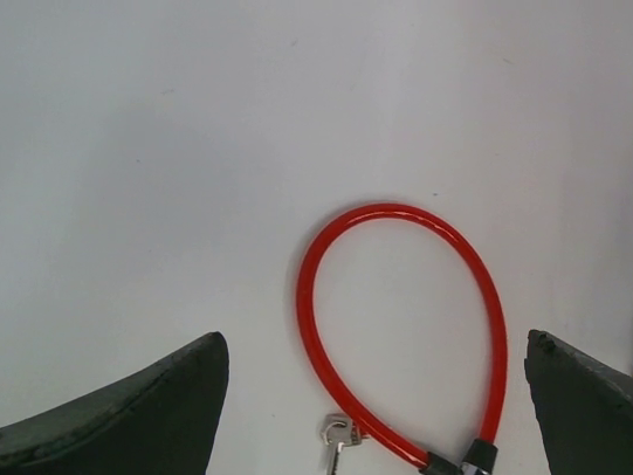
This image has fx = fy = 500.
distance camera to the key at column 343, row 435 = 35.2 centimeters
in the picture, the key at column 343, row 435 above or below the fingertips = Below
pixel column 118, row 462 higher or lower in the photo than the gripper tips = Lower
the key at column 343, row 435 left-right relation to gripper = Left
